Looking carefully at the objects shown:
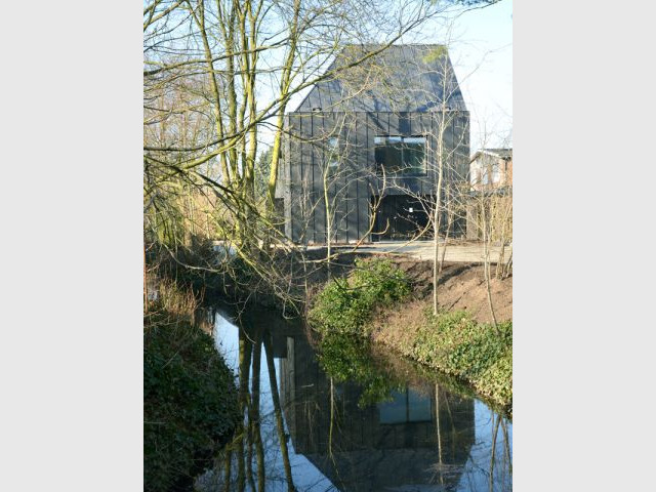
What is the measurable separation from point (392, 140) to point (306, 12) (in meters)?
16.0

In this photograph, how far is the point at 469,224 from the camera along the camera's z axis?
1878 cm

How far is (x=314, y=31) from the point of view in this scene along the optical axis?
6922 millimetres

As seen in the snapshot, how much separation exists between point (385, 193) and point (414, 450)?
47.9ft

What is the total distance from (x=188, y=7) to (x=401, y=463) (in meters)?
5.34

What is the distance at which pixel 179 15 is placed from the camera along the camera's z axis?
7215mm

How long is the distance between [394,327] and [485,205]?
282 centimetres

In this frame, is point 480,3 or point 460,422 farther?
point 460,422

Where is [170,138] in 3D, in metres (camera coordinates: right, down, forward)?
(-2.37, -1.61, 10.52)

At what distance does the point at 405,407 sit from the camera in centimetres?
980

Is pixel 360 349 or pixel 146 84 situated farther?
pixel 360 349

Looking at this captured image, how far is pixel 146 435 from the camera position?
247 inches

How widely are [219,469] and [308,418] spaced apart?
2536 millimetres

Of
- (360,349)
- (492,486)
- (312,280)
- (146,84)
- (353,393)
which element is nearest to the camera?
(146,84)

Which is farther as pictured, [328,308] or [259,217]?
[328,308]

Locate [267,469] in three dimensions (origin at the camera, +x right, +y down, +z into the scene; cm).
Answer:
(-66, 241, 754)

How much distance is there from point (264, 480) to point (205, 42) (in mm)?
4879

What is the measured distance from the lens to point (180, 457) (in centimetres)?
671

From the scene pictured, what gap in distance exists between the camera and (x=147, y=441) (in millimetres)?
6285

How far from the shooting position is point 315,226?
70.1ft

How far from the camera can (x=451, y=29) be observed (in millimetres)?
9164

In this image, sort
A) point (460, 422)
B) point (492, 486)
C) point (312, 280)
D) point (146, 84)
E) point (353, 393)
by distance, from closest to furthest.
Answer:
1. point (146, 84)
2. point (492, 486)
3. point (460, 422)
4. point (353, 393)
5. point (312, 280)

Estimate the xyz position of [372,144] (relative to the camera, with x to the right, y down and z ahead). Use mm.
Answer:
(1392, -3183, 21844)
